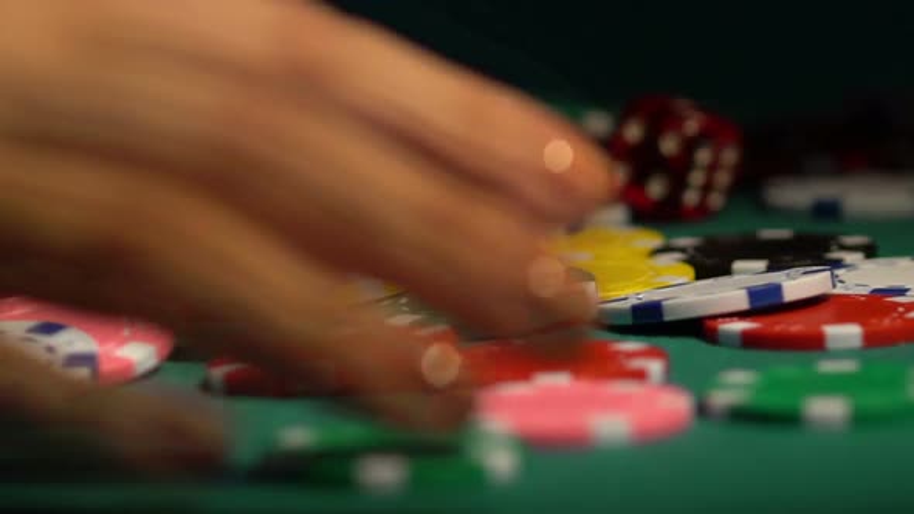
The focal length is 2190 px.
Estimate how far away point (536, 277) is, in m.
0.258
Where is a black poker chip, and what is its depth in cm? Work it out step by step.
Location: (766, 251)
Opposite edges: (652, 254), (876, 248)
Size in pixels = √((876 − 652)² + (254 − 248)²) = 224 px
True size ≈ 4.5 cm
Depth = focal length × true size / size in pixels = 2190 × 4.5 / 224 = 44.0 cm
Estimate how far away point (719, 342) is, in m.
0.347
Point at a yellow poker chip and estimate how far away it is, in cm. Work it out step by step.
Location: (635, 274)
Opposite edges: (575, 265), (694, 273)
Size in pixels = √((694 − 575)² + (273 − 265)²) = 119 px
True size ≈ 2.2 cm
Depth = focal length × true size / size in pixels = 2190 × 2.2 / 119 = 40.5 cm
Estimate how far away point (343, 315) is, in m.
0.254
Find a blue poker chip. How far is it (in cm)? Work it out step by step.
Location: (718, 294)
Opposite edges: (600, 313), (832, 279)
Size in pixels = √((832 − 600)² + (313 − 279)²) = 234 px
True size ≈ 3.9 cm
Depth = focal length × true size / size in pixels = 2190 × 3.9 / 234 = 36.5 cm
